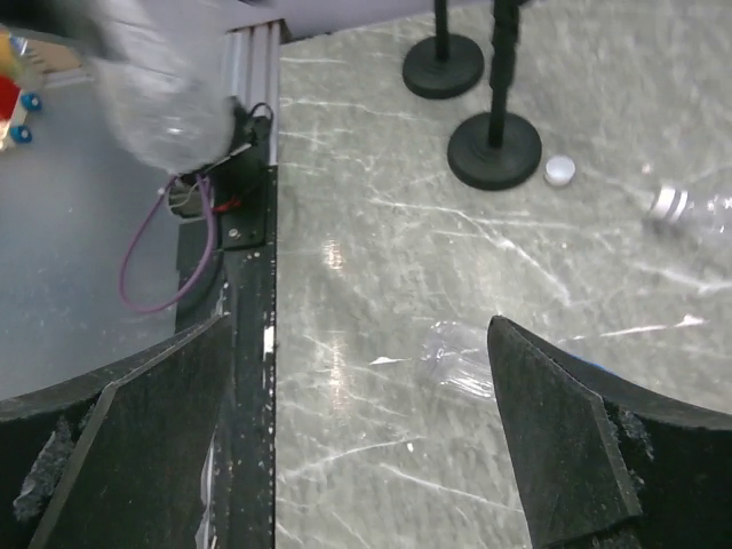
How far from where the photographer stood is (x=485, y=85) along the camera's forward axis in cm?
58.6

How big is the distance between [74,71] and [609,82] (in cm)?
81.6

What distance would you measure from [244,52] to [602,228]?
1.874 ft

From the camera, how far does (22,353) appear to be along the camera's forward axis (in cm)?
53.4

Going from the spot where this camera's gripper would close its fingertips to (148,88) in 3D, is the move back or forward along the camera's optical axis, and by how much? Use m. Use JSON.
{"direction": "forward", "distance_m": 0.044}

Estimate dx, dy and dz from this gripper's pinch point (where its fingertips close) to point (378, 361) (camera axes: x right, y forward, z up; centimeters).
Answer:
(0.9, 31.4, -7.4)

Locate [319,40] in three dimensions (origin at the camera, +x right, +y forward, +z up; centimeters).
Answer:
(-8.3, 67.6, 35.0)

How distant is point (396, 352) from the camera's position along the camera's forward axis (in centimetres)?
46.3

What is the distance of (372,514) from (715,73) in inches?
24.87

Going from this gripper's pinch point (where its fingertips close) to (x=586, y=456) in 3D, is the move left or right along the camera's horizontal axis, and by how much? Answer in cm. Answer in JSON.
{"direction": "right", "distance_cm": 4.2}

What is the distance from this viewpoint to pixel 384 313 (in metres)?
0.483

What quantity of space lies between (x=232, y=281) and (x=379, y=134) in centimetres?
26.2

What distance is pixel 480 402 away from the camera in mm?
431

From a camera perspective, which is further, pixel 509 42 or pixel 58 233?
pixel 58 233

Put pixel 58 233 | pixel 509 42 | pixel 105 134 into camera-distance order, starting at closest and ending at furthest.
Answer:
pixel 509 42 → pixel 58 233 → pixel 105 134

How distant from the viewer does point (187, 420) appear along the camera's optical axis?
115 millimetres

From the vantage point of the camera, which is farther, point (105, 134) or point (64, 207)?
point (105, 134)

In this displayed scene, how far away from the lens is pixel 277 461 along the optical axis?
439 millimetres

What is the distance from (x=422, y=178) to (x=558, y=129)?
17.5 centimetres

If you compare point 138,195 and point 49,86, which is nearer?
point 138,195

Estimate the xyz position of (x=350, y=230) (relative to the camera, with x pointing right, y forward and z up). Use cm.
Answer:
(-2.8, 53.1, 4.9)

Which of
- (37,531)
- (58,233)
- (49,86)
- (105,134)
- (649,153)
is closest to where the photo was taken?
(37,531)

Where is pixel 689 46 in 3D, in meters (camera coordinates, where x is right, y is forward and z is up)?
(0.396, 0.559, 0.284)

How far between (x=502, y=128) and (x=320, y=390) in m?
0.347

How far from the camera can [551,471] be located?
9.4 centimetres

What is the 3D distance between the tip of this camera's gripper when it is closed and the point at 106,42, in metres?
0.139

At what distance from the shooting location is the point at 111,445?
8.3 cm
